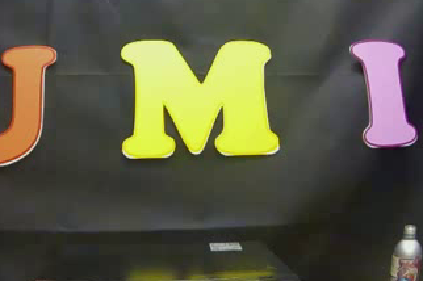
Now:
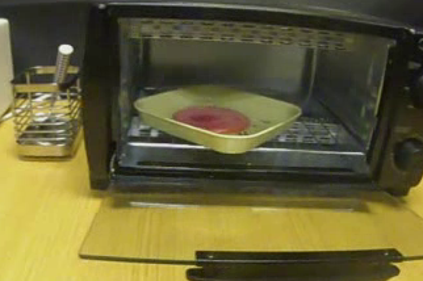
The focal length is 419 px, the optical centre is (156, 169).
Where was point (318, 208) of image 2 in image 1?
out of view
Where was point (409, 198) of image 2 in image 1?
out of view
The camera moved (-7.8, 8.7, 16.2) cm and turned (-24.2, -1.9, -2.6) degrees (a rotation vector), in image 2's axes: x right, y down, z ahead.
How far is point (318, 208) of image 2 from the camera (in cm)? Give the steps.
Same point in image 1: out of view, so can't triangulate
Estimated depth ≈ 36.4 cm
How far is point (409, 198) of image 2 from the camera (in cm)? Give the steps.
Same point in image 1: out of view, so can't triangulate
Estimated depth ≈ 37.6 cm
